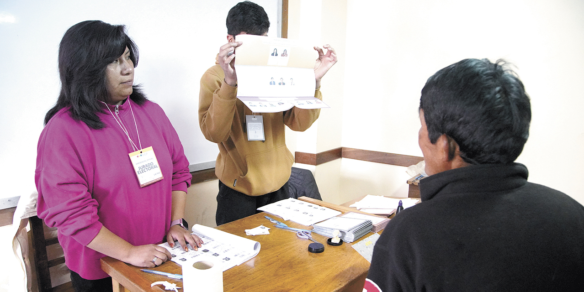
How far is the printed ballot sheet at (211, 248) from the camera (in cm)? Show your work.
Edge pixels: (159, 244), (255, 255)
Real size across the view ≈ 37.3 cm
Size in pixels = √((255 − 159)² + (255 − 244)²) = 97 px
Focal length ≈ 360 px
Distance = focal length × real size / size in pixels = 360 × 37.3 / 97 = 138.4 cm
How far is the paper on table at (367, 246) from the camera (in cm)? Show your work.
Edge pixels: (379, 234), (360, 254)
Real size across the view ≈ 11.3 cm
Size in pixels = √((379 − 360)² + (254 − 234)²) = 28 px
Distance = focal length × real size / size in pixels = 360 × 11.3 / 28 = 145.3 cm
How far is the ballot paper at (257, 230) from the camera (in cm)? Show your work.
Edge pixels: (244, 231), (270, 228)
Real size across the view ≈ 11.2 cm
Size in pixels = √((270 − 244)² + (231 − 228)²) = 26 px
Distance = focal length × real size / size in pixels = 360 × 11.2 / 26 = 155.1 cm
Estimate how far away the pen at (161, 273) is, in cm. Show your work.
Edge pixels: (141, 270), (182, 277)
Real size across the view ≈ 13.9 cm
Size in pixels = √((182 − 141)² + (277 − 270)²) = 42 px
Distance = focal length × real size / size in pixels = 360 × 13.9 / 42 = 119.1 cm
